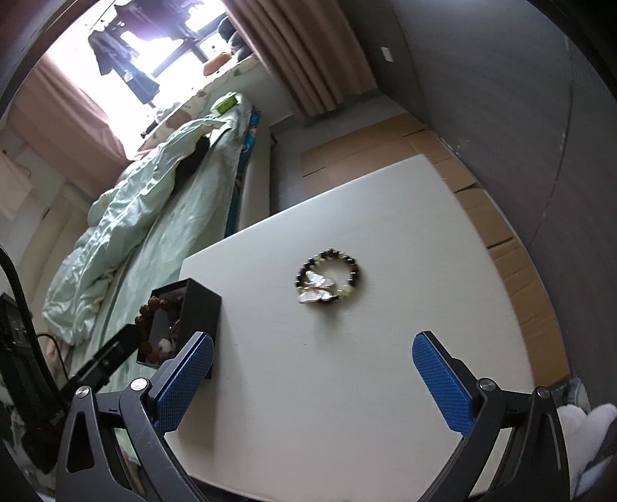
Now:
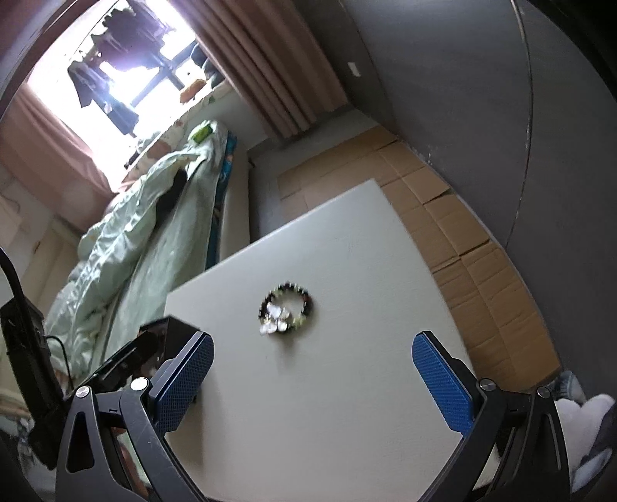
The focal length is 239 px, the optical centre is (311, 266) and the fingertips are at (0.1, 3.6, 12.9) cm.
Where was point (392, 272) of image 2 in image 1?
[449, 248]
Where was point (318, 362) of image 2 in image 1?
[365, 339]
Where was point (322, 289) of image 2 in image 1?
[373, 258]
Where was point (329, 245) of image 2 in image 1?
[379, 214]
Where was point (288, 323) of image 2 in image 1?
[331, 292]
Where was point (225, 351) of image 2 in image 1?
[252, 321]
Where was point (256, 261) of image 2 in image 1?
[292, 225]
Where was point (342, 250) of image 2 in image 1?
[394, 220]
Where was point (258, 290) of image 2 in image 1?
[296, 256]
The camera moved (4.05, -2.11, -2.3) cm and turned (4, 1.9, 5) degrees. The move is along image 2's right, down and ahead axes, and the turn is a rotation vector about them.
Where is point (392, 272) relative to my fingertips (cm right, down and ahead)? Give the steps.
Match in image 1: (449, 248)
Lens distortion: too large to triangulate
Depth ≈ 22.1 cm
Right of the camera ≈ 7.8 cm
Down from the camera ≈ 0.6 cm
Offset = (right, down, depth) − fingertips = (7.8, 0.6, 22.1) − (0.1, 3.6, 12.9) = (7.7, -3.0, 9.2) cm
If I closed now, would that point be between the fingertips? no
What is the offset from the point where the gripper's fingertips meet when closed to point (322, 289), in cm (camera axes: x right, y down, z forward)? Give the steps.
Match in image 1: (373, 258)
Lens distortion: small
Corrected for the turn = (373, 258) rotated by (-4, -1.9, -5) degrees = (364, 270)
Shift in x = 364 − 322 = 42 px
Pixels from centre = 364 − 311 = 53 px
Depth = (focal length × move right − pixels from centre × move ahead) / shift = (239 × 4.05 − 53 × (-2.3)) / 42 = (967.95 − (-121.9)) / 42 = 1089.85 / 42 = 25.9 cm
Right of the camera = (x − centre x) × depth / focal length = (322 − 311) × 25.9 / 239 = 1.2 cm
Down from the camera = (y − centre y) × depth / focal length = (289 − 266) × 25.9 / 239 = 2.5 cm
Offset = (right, down, depth) − fingertips = (1.2, 2.5, 25.9) − (0.1, 3.6, 12.9) = (1.1, -1.1, 13.0) cm
If I closed now, would that point be between the fingertips? no
